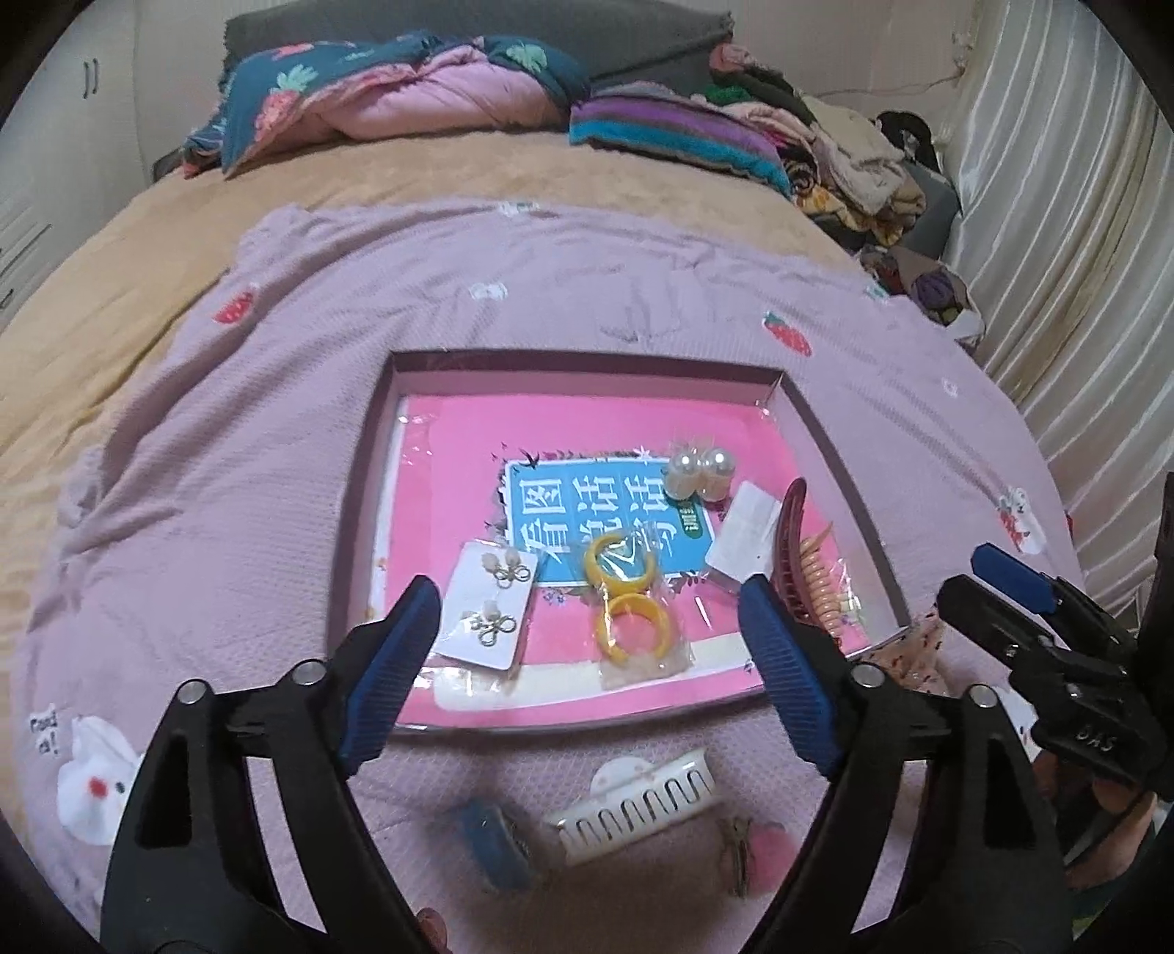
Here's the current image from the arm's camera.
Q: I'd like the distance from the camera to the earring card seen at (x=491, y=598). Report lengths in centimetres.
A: Roughly 20.5 cm.
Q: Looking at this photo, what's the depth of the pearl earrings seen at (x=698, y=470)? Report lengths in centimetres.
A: 25.9 cm or so.
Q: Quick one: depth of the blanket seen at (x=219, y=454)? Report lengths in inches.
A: The blanket seen at (x=219, y=454) sits about 9.1 in away.
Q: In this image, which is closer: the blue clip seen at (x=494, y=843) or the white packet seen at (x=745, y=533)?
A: The blue clip is closer.
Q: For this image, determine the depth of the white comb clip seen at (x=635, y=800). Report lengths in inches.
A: Close to 5.7 in.
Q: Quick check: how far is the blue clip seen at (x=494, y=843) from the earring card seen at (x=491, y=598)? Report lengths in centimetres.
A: The distance is about 11.5 cm.
